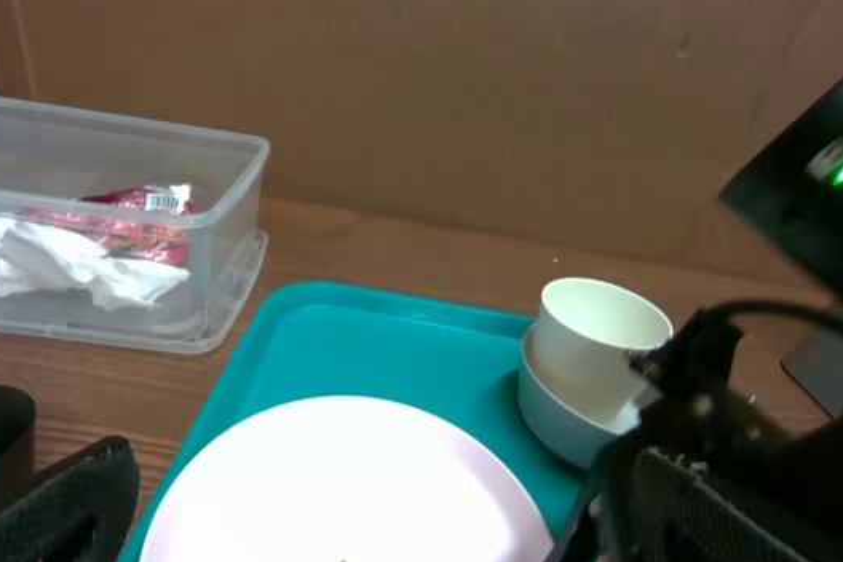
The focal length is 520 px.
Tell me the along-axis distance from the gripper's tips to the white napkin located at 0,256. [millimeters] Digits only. 240
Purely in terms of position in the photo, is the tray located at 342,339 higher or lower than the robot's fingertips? Higher.
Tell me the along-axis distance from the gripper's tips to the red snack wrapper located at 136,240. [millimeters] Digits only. 229
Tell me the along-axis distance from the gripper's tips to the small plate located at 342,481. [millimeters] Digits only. 129
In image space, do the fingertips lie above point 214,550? Yes.
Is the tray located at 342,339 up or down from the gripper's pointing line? down
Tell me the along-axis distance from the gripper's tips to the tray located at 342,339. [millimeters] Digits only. 264
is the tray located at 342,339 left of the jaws Yes.
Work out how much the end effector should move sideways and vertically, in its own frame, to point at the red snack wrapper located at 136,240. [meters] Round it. left 0.16 / down 0.05
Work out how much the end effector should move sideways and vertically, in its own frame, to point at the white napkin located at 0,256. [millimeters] left 255 / down 61
